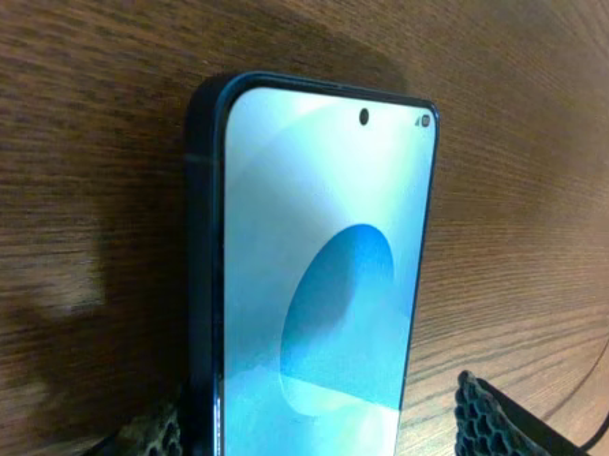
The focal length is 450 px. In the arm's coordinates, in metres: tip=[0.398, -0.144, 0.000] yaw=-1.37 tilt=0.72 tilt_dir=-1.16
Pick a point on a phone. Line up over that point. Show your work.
Phone: pixel (313, 150)
Where the gripper would land: (309, 388)
Offset right in the picture ≈ 0.001 m
Offset up in the picture ≈ 0.053 m
Picture right, in the arm's axes = (cos(yaw), sin(yaw)) = (cos(-1.37), sin(-1.37)) = (0.199, -0.980)
Picture up, in the arm's axes = (-sin(yaw), cos(yaw)) = (0.980, 0.199)
Move = offset right × picture right + offset up × picture up = 0.001 × (0.199, -0.980) + 0.053 × (0.980, 0.199) = (0.052, 0.010) m
Target = tip + move = (0.398, -0.144) + (0.052, 0.010) = (0.450, -0.134) m
Distance to move = √(0.052² + 0.010²) = 0.053 m
Lined up before the move (within 0.02 m)? 0.053 ≥ 0.02, so no
